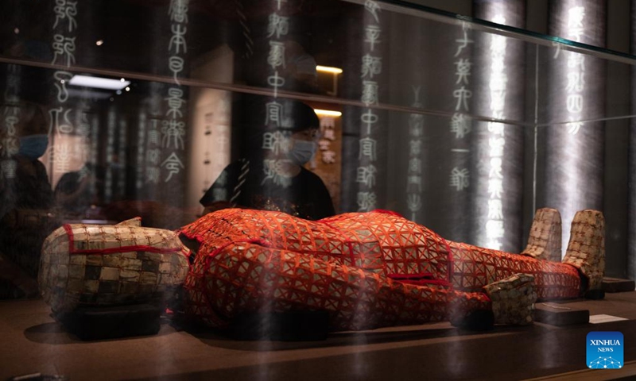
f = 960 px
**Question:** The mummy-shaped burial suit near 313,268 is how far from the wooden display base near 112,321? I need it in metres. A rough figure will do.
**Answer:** 0.5 m

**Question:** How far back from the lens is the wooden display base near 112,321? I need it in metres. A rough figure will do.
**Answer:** 2.3 m

